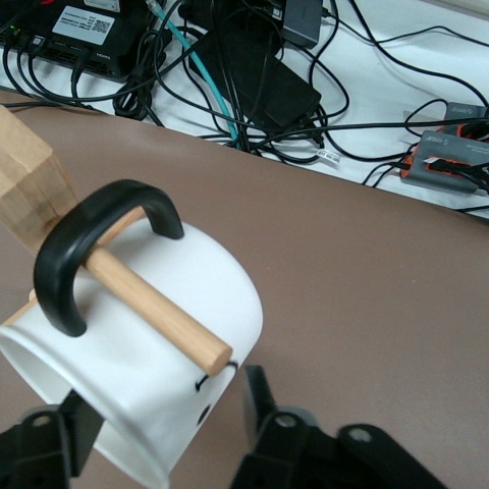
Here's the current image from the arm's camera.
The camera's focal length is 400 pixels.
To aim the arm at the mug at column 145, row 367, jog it 0.008m to the left and 0.023m up.
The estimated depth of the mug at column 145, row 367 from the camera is 0.138m.
